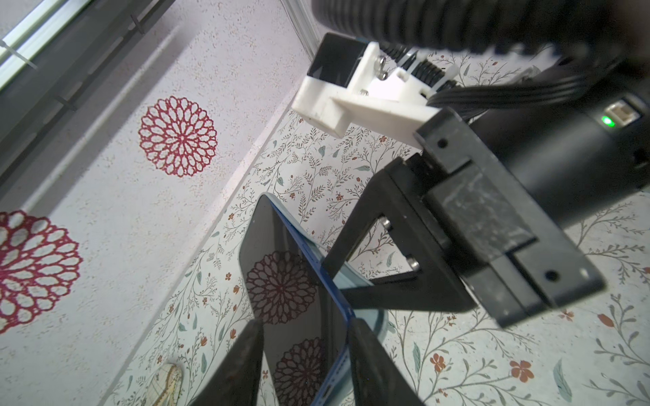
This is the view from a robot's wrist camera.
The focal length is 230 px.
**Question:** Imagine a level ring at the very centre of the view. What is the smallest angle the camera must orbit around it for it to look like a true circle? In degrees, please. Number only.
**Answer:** 39

